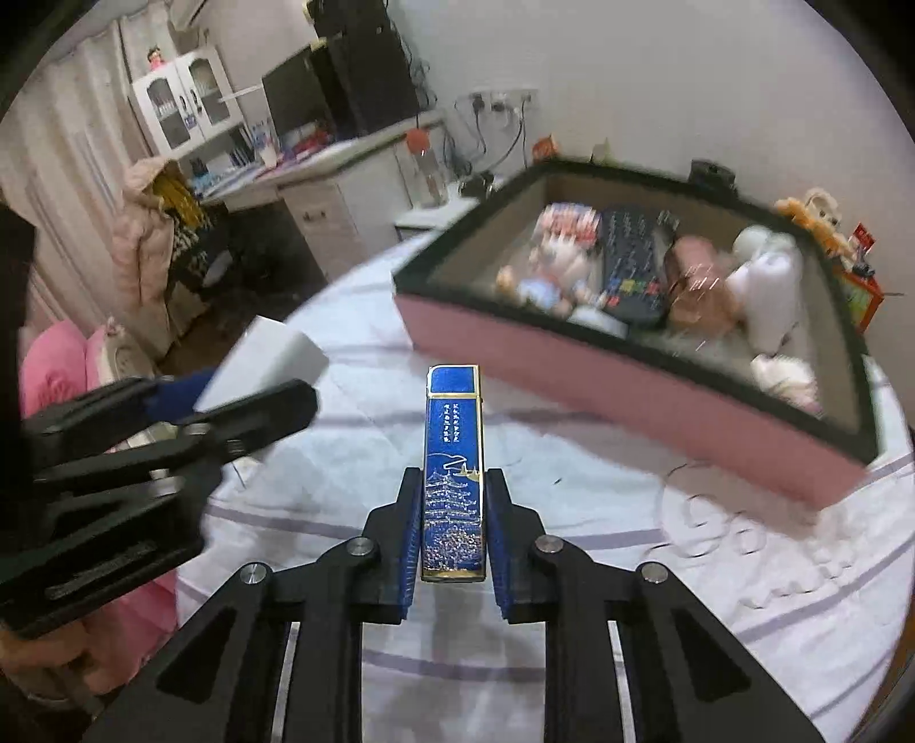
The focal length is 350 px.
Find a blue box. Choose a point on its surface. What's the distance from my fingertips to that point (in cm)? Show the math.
Where the fingertips would meet: pixel (453, 489), depth ≈ 12.9 cm
Blue box: pixel (452, 494), depth ≈ 10.7 cm
Forward = object depth - fingertip depth = 10.7 - 12.9 = -2.2 cm
Right of the fingertips ≈ -0.1 cm
Down from the fingertips ≈ -0.5 cm
Straight-line distance = sqrt(forward^2 + right^2 + down^2) = sqrt((-2.2)^2 + (-0.1)^2 + (-0.5)^2) = 2.3 cm
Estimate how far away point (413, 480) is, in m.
0.11
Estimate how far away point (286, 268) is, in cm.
159.3
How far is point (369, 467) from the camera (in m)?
0.18
